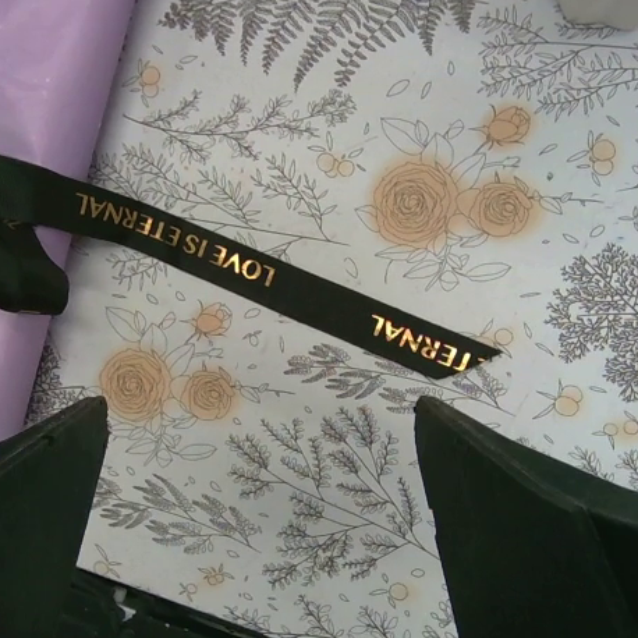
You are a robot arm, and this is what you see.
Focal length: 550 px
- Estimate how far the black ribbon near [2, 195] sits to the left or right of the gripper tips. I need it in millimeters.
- Close to 114 millimeters to the left.
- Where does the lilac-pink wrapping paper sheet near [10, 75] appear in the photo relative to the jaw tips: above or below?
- In the photo, the lilac-pink wrapping paper sheet near [10, 75] is above the jaw tips.
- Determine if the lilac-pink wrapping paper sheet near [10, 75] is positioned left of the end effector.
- yes
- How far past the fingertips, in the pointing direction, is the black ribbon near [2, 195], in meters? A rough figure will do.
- Something like 0.12 meters.
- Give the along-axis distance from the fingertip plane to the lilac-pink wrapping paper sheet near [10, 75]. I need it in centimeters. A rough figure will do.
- Close to 16 centimeters.
